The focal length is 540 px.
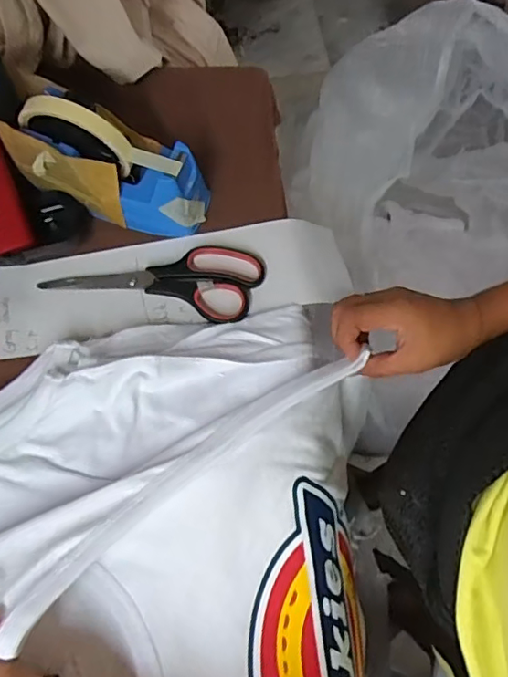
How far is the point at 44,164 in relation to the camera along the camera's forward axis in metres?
0.42

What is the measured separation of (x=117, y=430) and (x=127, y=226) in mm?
178

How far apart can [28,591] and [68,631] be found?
5.2 cm

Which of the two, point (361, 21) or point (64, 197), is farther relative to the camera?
point (361, 21)

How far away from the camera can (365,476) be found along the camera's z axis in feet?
3.72

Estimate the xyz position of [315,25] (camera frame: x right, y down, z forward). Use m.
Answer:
(0.167, -0.853, 1.424)

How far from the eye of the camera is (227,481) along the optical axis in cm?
38.6

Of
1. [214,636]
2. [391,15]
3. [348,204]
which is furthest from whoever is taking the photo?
[391,15]

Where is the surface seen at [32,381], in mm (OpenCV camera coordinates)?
(-165, 32, 408)

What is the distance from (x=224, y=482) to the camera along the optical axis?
0.39m

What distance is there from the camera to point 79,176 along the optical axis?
421 millimetres

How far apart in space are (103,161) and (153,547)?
28.3 centimetres

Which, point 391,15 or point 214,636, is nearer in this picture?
point 214,636

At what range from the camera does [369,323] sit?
0.40 metres

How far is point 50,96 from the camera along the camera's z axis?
389 mm

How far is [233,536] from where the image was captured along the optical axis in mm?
379

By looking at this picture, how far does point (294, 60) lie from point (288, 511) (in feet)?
4.34

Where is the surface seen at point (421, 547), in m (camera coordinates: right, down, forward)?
(0.103, 0.128, 0.338)

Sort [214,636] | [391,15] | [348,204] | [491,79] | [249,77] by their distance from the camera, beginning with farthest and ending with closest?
[391,15]
[491,79]
[348,204]
[249,77]
[214,636]

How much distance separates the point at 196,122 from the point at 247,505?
342mm

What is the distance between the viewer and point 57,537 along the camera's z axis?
349mm

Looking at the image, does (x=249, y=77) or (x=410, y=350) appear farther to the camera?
(x=249, y=77)

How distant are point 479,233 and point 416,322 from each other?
0.29 metres
